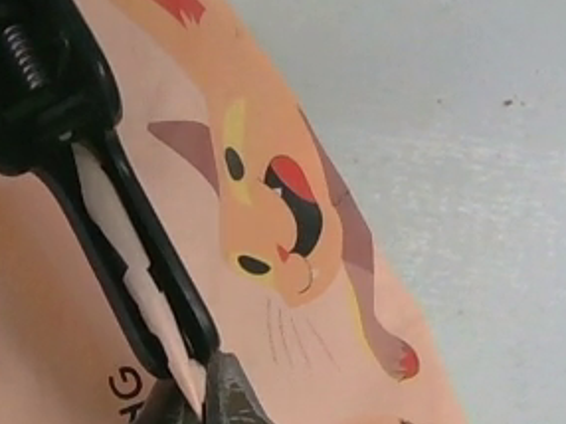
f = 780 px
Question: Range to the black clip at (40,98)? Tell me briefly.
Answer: Close to 11.3 centimeters.

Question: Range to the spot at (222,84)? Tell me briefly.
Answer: Close to 18.5 centimeters.

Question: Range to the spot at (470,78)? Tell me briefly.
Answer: Close to 32.0 centimeters.

